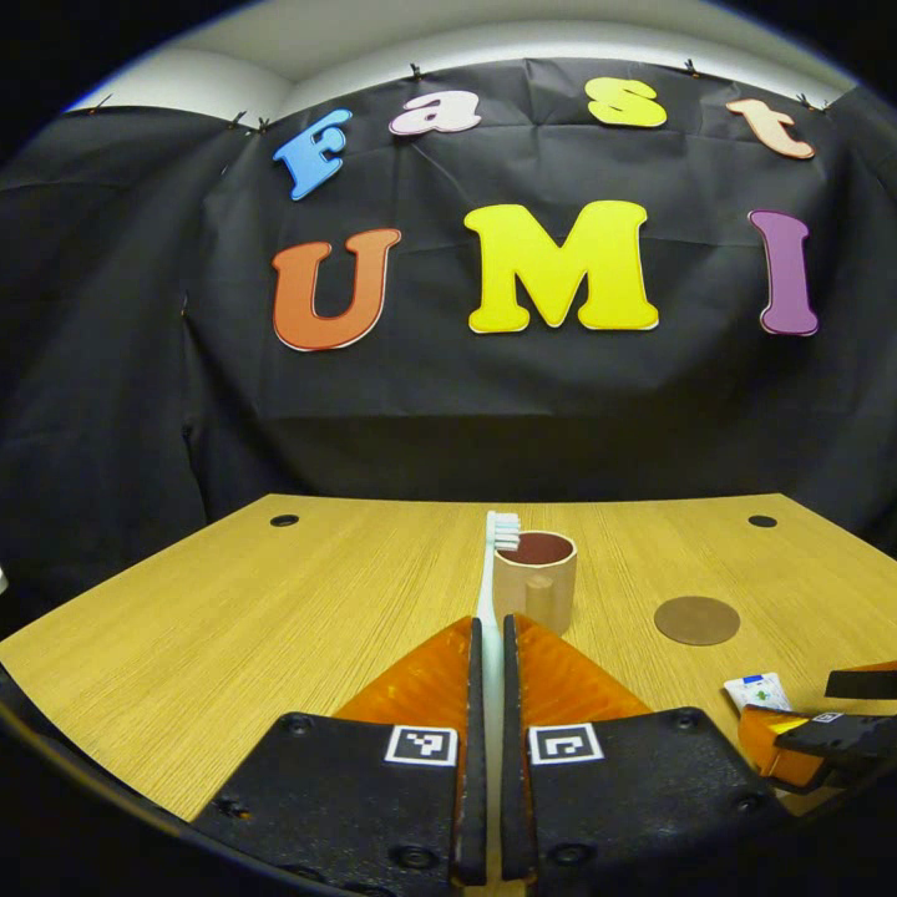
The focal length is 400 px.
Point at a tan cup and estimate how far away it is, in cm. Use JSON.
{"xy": [533, 571], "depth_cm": 30.1}
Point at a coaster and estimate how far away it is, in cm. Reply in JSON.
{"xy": [700, 621], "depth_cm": 32.3}
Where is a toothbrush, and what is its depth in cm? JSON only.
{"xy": [501, 521], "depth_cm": 18.3}
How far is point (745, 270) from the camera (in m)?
0.558
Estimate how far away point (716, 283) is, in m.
0.575
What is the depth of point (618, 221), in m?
0.575
